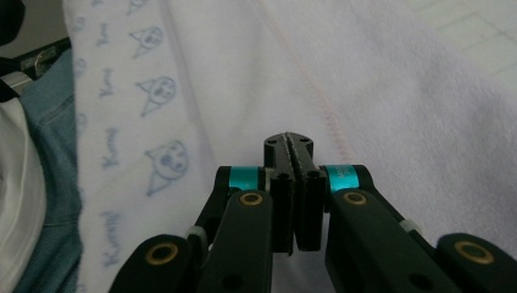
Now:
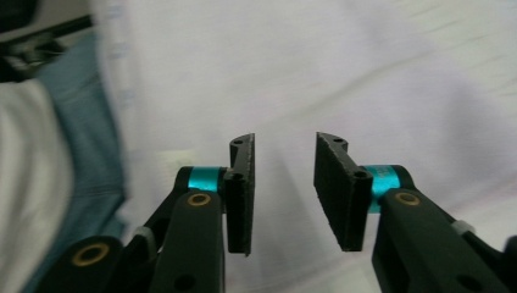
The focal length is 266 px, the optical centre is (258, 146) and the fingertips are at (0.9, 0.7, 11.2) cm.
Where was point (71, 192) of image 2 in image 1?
[42, 224]
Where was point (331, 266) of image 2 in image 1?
out of view
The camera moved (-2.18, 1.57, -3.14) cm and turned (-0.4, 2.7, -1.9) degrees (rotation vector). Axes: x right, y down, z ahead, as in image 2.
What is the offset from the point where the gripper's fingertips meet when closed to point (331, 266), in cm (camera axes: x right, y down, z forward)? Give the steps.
Same point in image 1: out of view, so can't triangulate
Depth by eye ~ 12.6 cm
Right of the camera = (x - centre x) * depth / focal length = (331 - 258) * 12.6 / 266 = 3.5 cm
Down from the camera = (y - centre y) * depth / focal length = (266 - 146) * 12.6 / 266 = 5.7 cm
From the fingertips = (right, down, depth) - fingertips = (3.5, 5.7, 12.6) - (0.9, 0.7, 11.2) = (2.6, 5.0, 1.4) cm
Would the fingertips close on that exact spot? no
